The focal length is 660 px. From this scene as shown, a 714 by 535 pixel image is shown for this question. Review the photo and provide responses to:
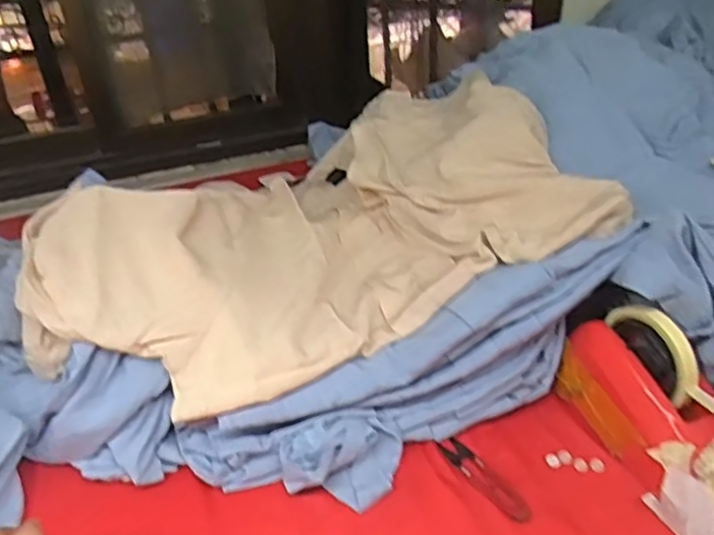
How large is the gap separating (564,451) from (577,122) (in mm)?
337

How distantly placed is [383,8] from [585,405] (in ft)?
3.776

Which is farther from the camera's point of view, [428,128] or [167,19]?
[167,19]

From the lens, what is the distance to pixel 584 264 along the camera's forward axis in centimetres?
56.4

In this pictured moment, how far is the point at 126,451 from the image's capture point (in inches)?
22.50

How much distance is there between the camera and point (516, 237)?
1.922 feet

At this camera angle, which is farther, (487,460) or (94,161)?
(94,161)

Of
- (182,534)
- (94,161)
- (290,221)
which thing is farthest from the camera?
(94,161)

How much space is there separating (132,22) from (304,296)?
106.7 cm

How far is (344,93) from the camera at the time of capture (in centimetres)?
131.4

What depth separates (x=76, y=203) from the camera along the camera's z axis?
59.8cm

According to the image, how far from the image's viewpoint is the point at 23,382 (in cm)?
63.4

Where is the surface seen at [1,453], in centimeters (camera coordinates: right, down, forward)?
(-30.4, 15.9, 54.7)

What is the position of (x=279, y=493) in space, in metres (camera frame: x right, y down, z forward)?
(-0.067, 0.197, 0.569)

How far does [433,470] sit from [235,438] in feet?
0.572

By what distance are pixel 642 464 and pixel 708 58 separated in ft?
1.481

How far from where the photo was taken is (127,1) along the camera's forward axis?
1.381 metres

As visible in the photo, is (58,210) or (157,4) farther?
(157,4)

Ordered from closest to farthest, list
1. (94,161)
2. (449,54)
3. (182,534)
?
1. (182,534)
2. (94,161)
3. (449,54)

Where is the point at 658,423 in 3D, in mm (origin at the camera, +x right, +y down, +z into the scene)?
(240, 125, 541)

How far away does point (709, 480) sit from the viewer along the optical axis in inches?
19.38

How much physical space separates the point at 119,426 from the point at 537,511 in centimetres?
36.3

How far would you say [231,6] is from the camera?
1292mm
